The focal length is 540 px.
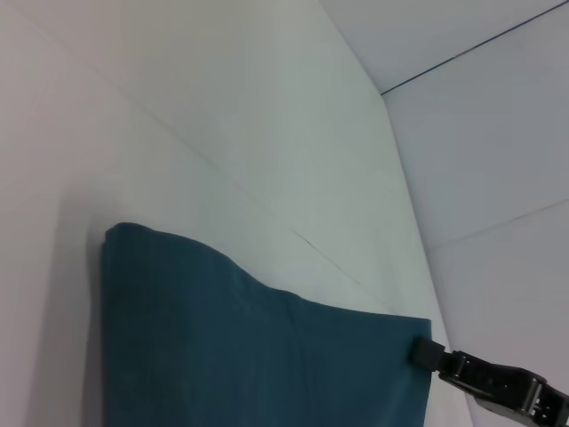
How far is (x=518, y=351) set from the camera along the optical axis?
0.823 meters

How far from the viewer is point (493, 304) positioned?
873 mm

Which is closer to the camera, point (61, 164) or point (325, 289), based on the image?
point (61, 164)

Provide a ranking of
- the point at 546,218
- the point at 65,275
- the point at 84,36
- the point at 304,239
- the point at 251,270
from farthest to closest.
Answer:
the point at 546,218, the point at 304,239, the point at 251,270, the point at 84,36, the point at 65,275

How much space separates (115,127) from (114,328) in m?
0.128

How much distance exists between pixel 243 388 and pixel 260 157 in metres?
0.228

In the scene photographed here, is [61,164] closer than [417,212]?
Yes

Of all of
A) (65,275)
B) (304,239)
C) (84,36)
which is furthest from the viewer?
(304,239)

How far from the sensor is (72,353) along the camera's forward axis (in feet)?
0.793

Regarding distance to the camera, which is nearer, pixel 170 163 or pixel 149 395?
pixel 149 395

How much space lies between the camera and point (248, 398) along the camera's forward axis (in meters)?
0.335

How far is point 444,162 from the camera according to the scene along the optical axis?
1.029m

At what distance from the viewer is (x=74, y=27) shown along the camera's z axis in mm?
332

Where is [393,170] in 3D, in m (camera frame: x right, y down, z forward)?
(0.211, -0.086, 0.995)

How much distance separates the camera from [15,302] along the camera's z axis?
0.746ft

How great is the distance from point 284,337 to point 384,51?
812 millimetres

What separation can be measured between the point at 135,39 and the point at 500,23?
86.9 cm

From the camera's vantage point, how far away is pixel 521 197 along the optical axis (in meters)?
0.912

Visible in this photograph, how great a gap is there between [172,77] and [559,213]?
698 mm

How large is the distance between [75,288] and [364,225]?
496 millimetres

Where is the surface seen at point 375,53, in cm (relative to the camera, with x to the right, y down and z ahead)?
(19.1, -32.2, 107.4)

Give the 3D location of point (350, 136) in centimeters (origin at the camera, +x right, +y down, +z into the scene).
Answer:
(10.9, -12.1, 81.5)

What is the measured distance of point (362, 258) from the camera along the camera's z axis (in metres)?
0.648
